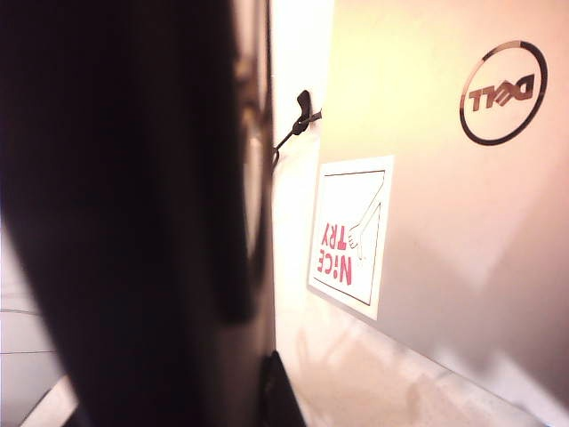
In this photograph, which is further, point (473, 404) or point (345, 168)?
point (345, 168)

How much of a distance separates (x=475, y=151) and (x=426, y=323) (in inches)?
3.12

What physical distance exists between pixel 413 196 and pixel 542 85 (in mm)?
74

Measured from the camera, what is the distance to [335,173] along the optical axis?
28.2cm

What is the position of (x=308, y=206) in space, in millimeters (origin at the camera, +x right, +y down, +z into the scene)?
(18, -5, 369)

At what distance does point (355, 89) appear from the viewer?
0.876ft

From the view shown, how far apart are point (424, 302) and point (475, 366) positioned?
0.04 metres

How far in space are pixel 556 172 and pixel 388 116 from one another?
0.352 feet

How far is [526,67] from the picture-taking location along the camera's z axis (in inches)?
5.89

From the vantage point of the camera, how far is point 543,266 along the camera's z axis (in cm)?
13.7

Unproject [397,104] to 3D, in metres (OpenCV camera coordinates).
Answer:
(0.059, -0.059, 0.222)

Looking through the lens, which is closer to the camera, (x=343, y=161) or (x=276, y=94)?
(x=343, y=161)

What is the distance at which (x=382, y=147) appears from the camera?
23.1cm

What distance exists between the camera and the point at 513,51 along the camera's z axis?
15.6 centimetres

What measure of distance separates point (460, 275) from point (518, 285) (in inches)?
1.08

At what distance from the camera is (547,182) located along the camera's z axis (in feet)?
0.45

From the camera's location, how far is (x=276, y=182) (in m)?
0.46

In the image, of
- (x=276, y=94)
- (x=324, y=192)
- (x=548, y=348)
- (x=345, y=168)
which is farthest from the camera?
(x=276, y=94)

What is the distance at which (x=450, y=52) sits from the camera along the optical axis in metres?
0.19

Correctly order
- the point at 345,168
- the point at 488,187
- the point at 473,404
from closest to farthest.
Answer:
the point at 488,187
the point at 473,404
the point at 345,168

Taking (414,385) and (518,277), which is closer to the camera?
(518,277)

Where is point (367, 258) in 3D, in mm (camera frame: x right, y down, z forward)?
(45, 27, 235)
